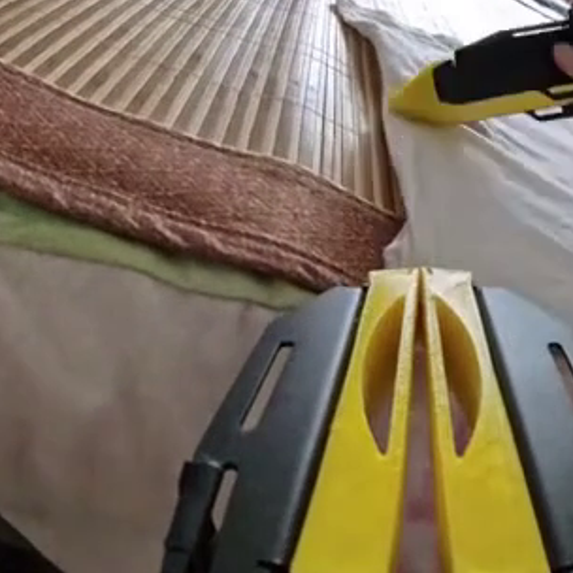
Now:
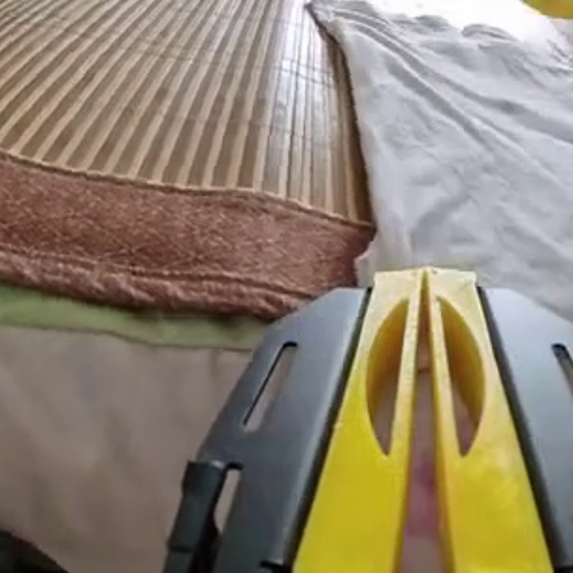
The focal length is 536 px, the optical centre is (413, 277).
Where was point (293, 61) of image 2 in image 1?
[322, 52]
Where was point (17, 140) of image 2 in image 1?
[51, 72]
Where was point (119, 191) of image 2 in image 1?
[156, 137]
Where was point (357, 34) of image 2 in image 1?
[382, 38]
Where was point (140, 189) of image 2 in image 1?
[177, 139]
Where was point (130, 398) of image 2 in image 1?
[150, 342]
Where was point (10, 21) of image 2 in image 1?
out of view
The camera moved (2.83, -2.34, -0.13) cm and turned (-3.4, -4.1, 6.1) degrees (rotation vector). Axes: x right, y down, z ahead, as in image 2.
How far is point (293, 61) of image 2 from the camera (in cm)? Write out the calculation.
In image 1: (322, 52)
Lens distortion: too large to triangulate
Estimated depth ≈ 37.6 cm
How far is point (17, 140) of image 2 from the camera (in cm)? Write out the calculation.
In image 1: (51, 72)
Lens distortion: too large to triangulate
Estimated depth ≈ 21.5 cm
